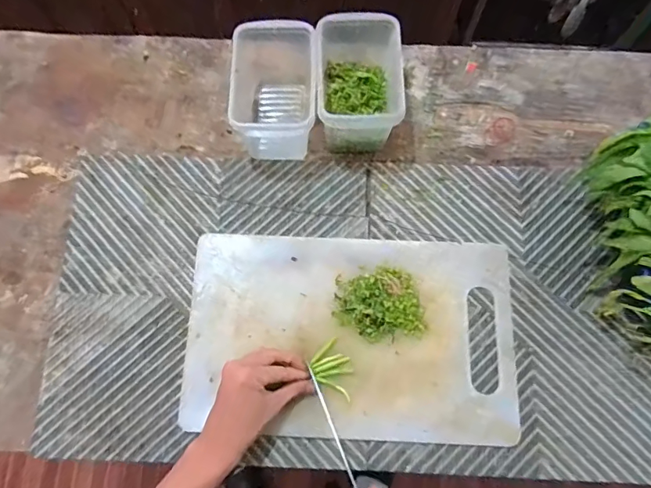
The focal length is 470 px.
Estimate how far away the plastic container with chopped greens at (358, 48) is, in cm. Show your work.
Edge pixels: (359, 12), (361, 152)
Real span ~ 18.4 cm
Apparent span = sqrt((361 - 359)**2 + (152 - 12)**2) = 140 px
Depth = focal length * real span / apparent span = 470 * 18.4 / 140 = 61.8 cm
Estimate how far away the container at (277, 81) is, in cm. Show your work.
Edge pixels: (271, 20), (271, 160)
Real span ~ 18.6 cm
Apparent span = 160 - 20 = 140 px
Depth = focal length * real span / apparent span = 470 * 18.6 / 140 = 62.4 cm
